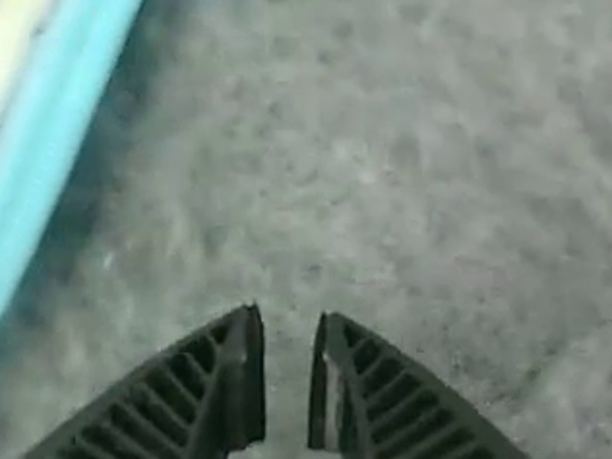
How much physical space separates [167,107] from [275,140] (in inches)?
0.91

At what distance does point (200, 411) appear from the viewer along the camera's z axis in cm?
10.8

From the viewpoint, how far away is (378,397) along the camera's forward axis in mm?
110

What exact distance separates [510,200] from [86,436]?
11.6cm

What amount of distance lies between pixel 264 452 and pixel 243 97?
72 millimetres

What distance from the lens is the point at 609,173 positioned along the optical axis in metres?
0.197

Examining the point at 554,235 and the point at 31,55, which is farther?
the point at 554,235

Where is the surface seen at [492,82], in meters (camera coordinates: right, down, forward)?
(0.043, -0.034, 0.199)

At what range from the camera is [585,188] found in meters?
0.195

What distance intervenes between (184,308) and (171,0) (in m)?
0.068

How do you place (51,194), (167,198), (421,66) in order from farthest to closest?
1. (421,66)
2. (167,198)
3. (51,194)

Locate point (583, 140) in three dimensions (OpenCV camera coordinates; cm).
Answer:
(6.4, -2.1, 19.9)

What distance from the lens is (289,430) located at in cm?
16.3

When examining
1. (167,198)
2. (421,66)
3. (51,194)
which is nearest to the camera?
(51,194)

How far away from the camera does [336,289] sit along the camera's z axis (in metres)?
0.174

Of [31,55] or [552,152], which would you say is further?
[552,152]

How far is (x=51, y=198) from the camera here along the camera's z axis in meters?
0.153

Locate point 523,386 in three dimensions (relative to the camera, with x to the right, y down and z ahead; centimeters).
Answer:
(4.4, 3.2, 17.6)

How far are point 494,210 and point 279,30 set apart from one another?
0.202 feet

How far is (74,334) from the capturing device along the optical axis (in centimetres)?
16.1

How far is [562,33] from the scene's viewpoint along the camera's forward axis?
0.682ft

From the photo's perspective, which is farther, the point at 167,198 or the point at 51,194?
the point at 167,198

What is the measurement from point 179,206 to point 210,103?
0.078ft
